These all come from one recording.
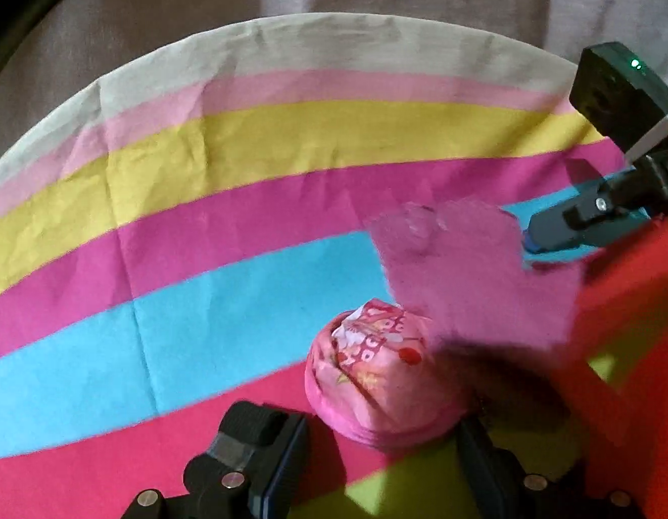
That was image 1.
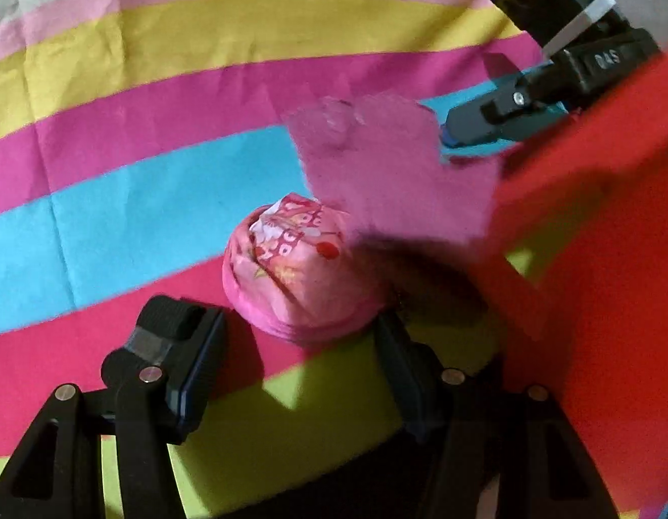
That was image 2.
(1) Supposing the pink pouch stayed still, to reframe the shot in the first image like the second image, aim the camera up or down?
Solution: down
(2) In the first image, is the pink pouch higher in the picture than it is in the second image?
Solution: no
